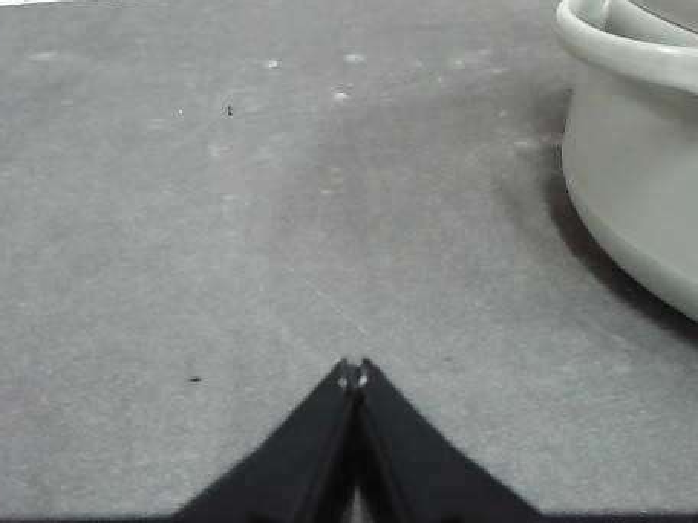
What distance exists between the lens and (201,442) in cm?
25.2

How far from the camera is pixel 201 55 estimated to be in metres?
0.554

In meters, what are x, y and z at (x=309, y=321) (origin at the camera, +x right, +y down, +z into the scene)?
(-0.017, 0.026, 0.300)

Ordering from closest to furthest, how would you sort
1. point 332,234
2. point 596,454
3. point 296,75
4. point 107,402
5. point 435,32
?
point 596,454 < point 107,402 < point 332,234 < point 296,75 < point 435,32

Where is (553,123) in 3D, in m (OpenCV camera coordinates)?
(0.130, -0.088, 0.440)

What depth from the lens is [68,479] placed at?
24.2 cm

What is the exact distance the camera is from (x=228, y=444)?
9.87 inches

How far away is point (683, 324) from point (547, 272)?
6.0cm

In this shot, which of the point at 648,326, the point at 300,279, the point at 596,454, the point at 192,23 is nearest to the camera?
the point at 596,454

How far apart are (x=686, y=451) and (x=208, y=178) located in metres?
0.277

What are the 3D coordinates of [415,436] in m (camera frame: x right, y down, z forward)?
(0.009, 0.025, 0.099)

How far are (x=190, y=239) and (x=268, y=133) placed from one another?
4.68 inches

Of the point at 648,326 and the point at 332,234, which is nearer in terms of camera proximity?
the point at 648,326

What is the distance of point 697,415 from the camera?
254 millimetres

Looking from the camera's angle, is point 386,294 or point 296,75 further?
point 296,75

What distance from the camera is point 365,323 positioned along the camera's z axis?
298 millimetres

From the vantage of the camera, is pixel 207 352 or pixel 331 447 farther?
pixel 207 352

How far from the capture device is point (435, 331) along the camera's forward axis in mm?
293

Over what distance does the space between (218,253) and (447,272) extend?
11.3 cm

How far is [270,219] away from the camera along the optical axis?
1.197 ft

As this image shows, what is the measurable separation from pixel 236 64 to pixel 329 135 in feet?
0.470

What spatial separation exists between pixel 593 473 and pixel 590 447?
0.011 metres

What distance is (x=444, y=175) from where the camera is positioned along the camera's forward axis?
39.5 centimetres
